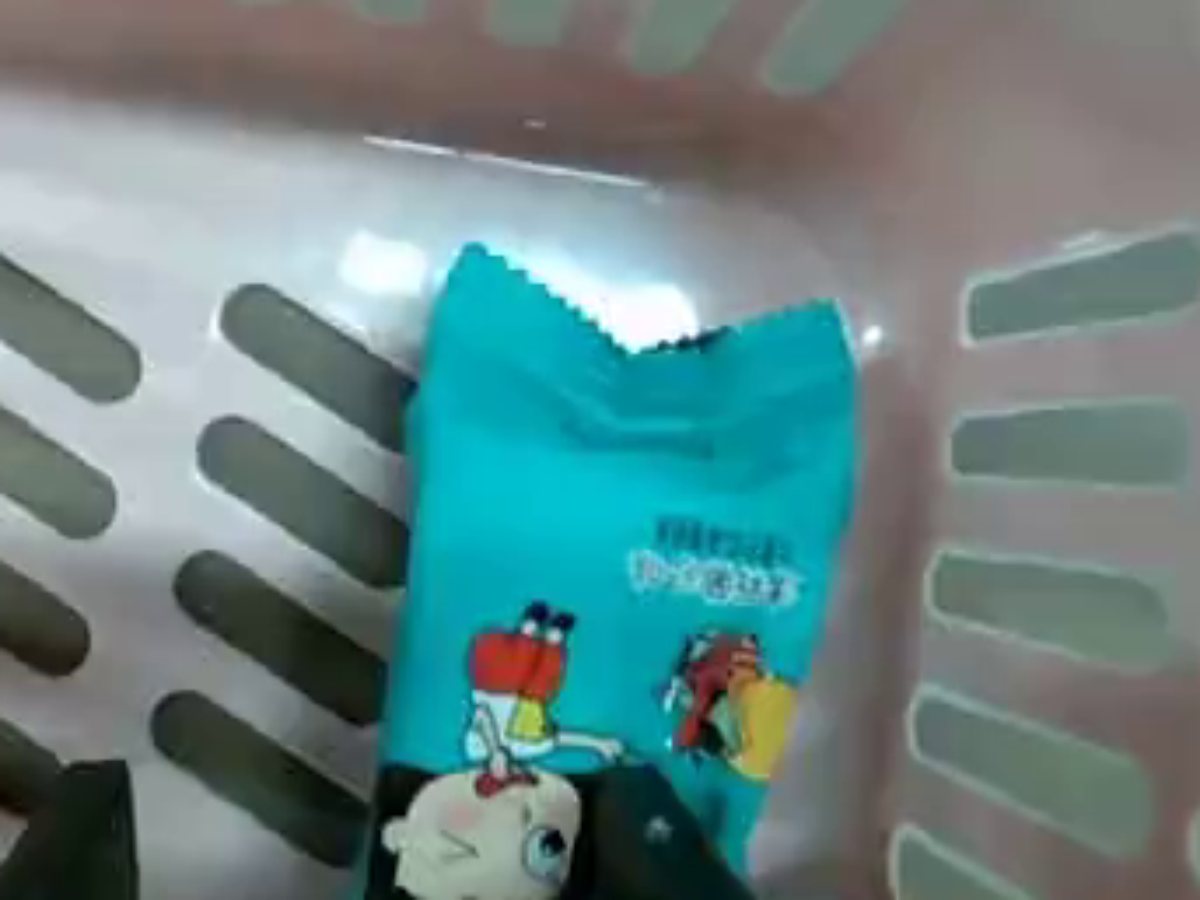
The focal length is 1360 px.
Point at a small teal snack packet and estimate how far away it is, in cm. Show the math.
Position in the image: (631, 509)
Edge pixels: (389, 701), (765, 780)
Size in the image = sqrt((765 - 389)^2 + (780 - 701)^2) = 384 px
True size ≈ 4.2 cm
Depth = focal length * true size / size in the image = 1360 * 4.2 / 384 = 14.9 cm
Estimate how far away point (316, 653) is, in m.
0.18
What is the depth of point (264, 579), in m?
0.18
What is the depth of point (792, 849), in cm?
17.7
